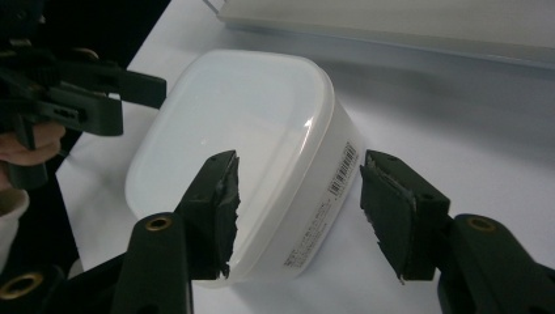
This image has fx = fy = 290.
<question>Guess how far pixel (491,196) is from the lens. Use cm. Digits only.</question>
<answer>12.5</answer>
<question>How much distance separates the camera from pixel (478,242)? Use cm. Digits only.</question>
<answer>5.9</answer>
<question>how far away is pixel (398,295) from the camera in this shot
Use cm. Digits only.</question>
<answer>13.1</answer>
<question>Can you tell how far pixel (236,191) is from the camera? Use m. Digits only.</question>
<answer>0.092</answer>
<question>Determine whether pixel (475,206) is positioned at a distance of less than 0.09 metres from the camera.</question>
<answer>no</answer>
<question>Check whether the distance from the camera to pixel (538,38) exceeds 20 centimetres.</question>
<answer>no</answer>
